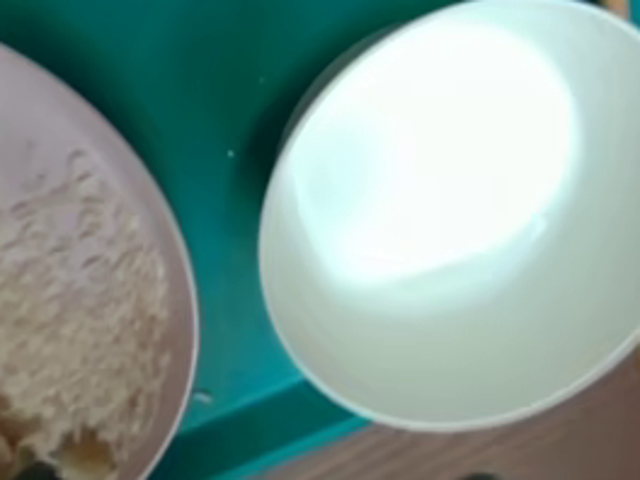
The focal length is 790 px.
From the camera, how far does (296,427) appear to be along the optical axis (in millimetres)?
261

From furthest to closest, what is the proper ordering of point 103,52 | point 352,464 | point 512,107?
point 352,464, point 512,107, point 103,52

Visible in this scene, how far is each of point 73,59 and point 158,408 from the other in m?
0.108

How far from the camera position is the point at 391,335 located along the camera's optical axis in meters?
0.238

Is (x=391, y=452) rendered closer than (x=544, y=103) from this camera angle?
No

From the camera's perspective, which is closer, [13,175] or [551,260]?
[13,175]

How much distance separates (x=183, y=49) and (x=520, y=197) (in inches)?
4.34

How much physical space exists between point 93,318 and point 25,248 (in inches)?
1.18

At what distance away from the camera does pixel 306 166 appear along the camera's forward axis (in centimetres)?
22.6

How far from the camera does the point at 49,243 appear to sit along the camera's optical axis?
0.721 feet

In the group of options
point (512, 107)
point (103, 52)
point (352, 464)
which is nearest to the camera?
point (103, 52)

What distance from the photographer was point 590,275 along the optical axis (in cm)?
23.3

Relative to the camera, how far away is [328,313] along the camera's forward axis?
0.228 m

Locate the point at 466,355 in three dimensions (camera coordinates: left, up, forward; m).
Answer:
(-0.043, -0.034, 0.237)

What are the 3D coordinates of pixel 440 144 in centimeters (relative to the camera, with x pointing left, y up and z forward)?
(-3.4, 2.8, 23.3)

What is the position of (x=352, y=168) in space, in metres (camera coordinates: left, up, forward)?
(-0.009, 0.021, 0.231)

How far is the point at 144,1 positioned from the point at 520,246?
13.3cm

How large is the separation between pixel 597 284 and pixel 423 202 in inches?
2.16

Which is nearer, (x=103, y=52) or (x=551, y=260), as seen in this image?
(x=103, y=52)

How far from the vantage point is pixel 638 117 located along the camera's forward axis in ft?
0.685

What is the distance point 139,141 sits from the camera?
21.9 cm

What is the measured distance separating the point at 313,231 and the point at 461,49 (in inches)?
2.59

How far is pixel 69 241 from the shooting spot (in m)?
0.221
